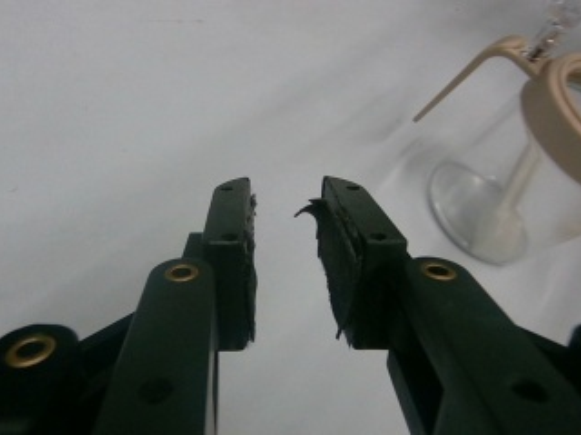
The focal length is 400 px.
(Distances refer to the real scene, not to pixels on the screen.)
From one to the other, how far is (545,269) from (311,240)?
0.533 feet

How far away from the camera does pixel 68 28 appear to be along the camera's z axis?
0.747 ft

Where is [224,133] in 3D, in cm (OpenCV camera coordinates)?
(-3.9, -5.0, 23.0)

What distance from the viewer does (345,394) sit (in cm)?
18.4

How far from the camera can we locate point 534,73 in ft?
0.653

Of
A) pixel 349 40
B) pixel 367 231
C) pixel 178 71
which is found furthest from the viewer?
pixel 349 40

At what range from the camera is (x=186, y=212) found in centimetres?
19.8

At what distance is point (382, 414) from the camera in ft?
0.608

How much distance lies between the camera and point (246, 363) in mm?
174

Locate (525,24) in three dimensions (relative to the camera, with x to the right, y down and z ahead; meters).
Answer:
(0.245, -0.203, 0.432)

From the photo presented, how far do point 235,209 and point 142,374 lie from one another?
0.049 metres

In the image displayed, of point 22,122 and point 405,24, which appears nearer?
point 22,122

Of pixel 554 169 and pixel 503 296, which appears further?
pixel 503 296

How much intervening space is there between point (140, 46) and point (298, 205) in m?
0.142

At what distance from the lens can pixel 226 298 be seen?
0.082m

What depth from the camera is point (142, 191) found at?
195 millimetres

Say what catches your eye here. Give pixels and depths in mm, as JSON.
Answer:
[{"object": "jar", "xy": [551, 154], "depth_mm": 187}]

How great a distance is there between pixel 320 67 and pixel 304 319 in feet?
0.605
